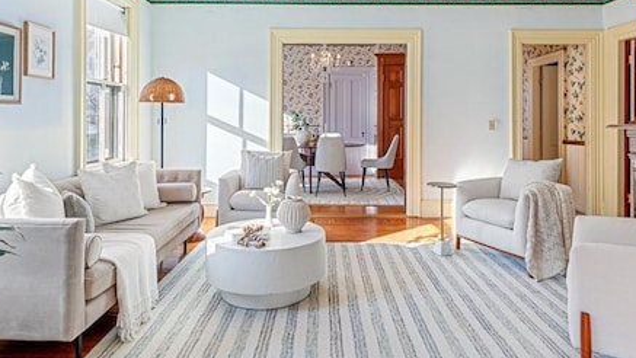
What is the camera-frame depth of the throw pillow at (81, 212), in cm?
274.2
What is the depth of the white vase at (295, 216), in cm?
312.9
